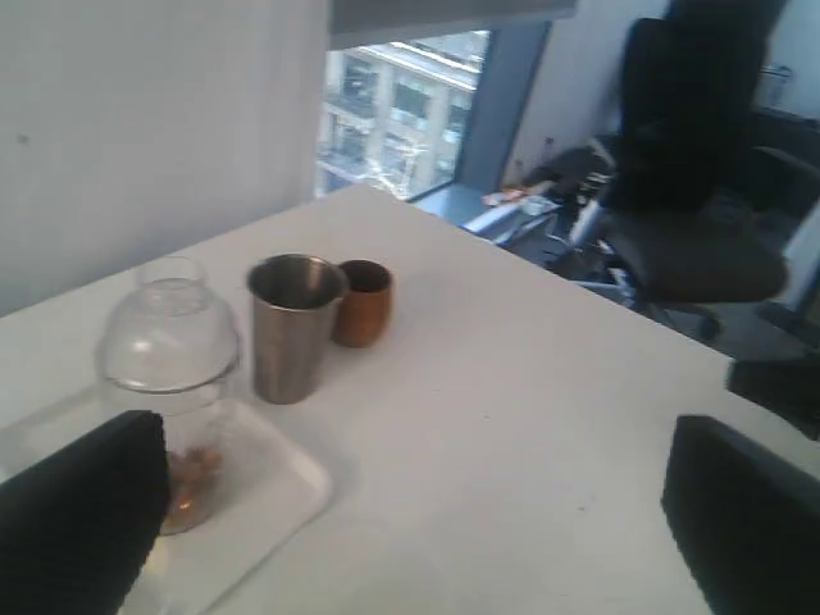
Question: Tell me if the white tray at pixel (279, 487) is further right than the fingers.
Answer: no

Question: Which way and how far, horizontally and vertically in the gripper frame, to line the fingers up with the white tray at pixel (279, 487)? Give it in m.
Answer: left by 0.108; down by 0.275

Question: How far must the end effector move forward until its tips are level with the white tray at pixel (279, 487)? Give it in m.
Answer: 0.332

